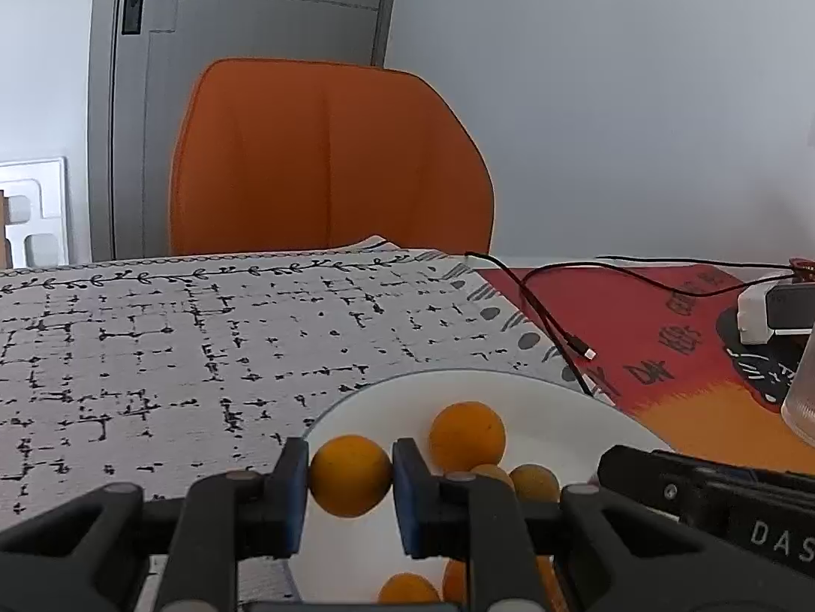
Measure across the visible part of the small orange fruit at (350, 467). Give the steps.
Real size ≈ 2.1 cm
Opposite edges: (350, 435), (350, 518)
Apparent size = 518 - 435 = 83 px
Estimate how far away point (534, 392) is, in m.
0.291
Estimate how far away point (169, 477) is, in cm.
24.7
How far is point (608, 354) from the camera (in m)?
0.427
